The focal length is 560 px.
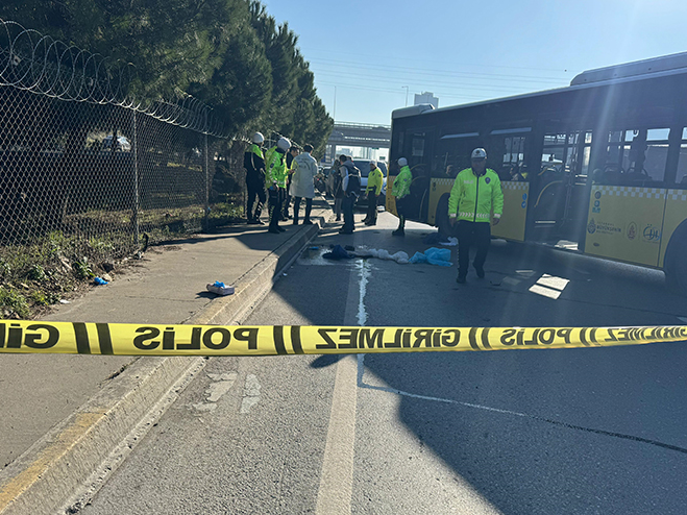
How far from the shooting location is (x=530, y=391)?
4317 mm

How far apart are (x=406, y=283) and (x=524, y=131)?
447cm

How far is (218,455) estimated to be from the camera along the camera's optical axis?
129 inches

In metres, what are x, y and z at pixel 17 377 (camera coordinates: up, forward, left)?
(-0.80, 3.82, 2.18)

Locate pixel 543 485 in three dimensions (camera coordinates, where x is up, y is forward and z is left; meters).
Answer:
(-1.23, 3.00, -1.08)

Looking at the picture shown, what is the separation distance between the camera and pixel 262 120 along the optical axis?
15.3 m

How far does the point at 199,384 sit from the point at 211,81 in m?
10.8

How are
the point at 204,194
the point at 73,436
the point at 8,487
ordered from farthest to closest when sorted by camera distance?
the point at 204,194 > the point at 73,436 > the point at 8,487

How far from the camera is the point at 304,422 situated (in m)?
3.70

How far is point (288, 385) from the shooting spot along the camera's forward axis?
4332 mm

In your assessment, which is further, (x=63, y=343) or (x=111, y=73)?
(x=111, y=73)

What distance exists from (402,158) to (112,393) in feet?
39.1

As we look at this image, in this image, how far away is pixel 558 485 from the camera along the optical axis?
3001 millimetres

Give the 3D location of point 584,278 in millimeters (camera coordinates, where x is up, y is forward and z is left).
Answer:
(-354, 9185, -3997)

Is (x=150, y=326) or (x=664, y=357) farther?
(x=664, y=357)

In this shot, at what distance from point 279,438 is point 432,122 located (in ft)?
38.0

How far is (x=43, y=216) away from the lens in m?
9.09

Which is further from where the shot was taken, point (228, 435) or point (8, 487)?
point (228, 435)

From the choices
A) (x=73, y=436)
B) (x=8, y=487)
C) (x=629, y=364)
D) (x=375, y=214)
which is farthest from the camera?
(x=375, y=214)

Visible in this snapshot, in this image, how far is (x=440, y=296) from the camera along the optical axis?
7576mm

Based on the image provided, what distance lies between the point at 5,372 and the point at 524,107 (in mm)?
9679

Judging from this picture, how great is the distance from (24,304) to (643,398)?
5.42m

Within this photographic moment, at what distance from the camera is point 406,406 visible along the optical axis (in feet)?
13.1
